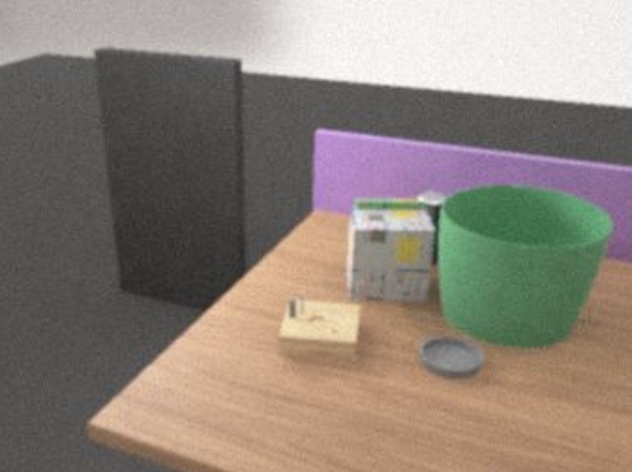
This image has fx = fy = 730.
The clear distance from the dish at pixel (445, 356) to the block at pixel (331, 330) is 0.096 m.
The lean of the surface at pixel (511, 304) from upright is 7 deg.
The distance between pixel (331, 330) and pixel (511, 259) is 0.284 m.
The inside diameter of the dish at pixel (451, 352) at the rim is 0.086 m.
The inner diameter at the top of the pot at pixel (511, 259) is 0.246 m.
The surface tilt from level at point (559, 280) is 86 deg.
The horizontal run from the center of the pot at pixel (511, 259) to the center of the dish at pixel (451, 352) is 0.191 m.
